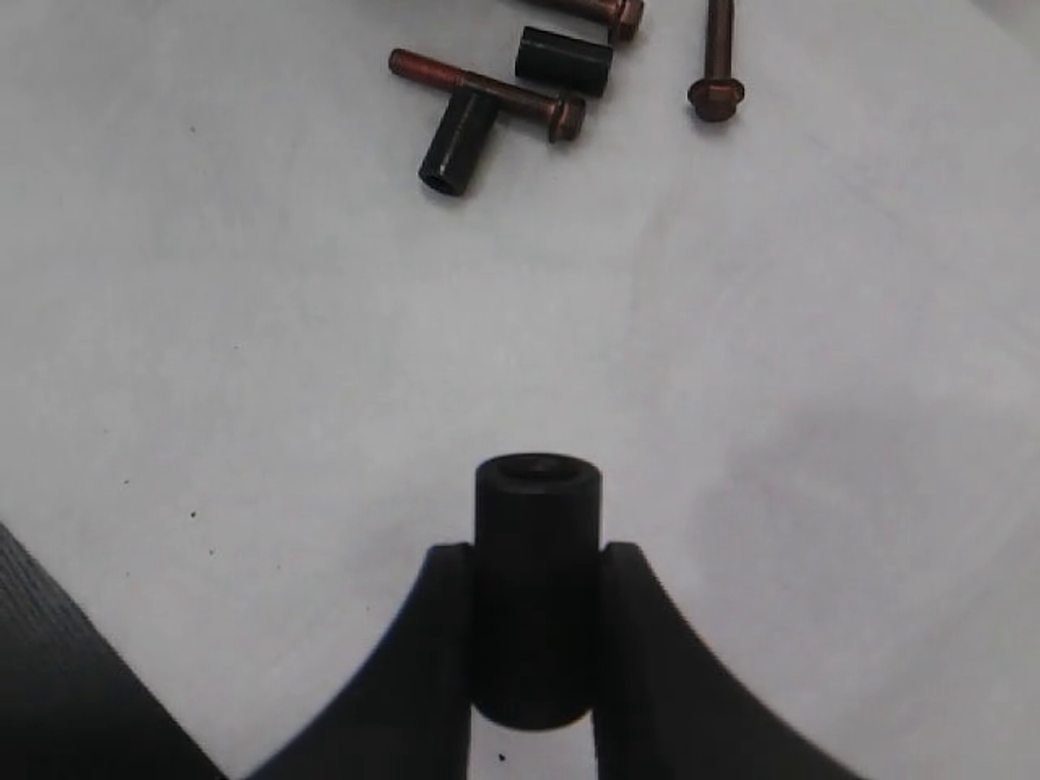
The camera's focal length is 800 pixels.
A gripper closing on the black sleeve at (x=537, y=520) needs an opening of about 0.7 inches.
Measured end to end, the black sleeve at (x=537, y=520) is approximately 1.5 inches.
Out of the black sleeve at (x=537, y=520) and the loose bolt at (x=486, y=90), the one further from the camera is the loose bolt.
